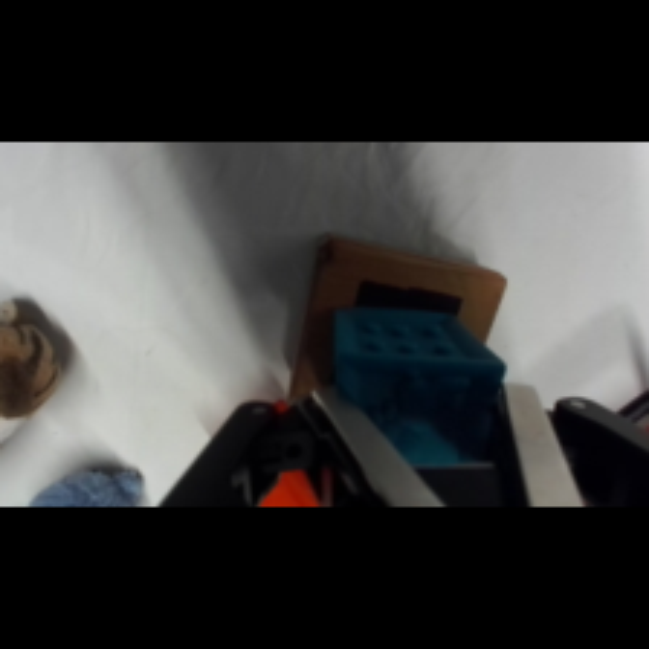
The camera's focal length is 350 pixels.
**The surface at (x=424, y=221) — depth, in cm? Round it. Answer in JSON.**
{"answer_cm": 18}

**Guess how far the surface at (x=380, y=291) is from the lens. Give it in cm. Round it. Answer in JSON.**
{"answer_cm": 16}

**Measure the straight-line distance from the surface at (x=4, y=482) to the surface at (x=380, y=291). Give it in cm. Round it. Answer in JSON.**
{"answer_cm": 27}

**I wonder if the surface at (x=549, y=160) is further away from the camera than the surface at (x=4, y=482). Answer in JSON.**
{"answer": false}

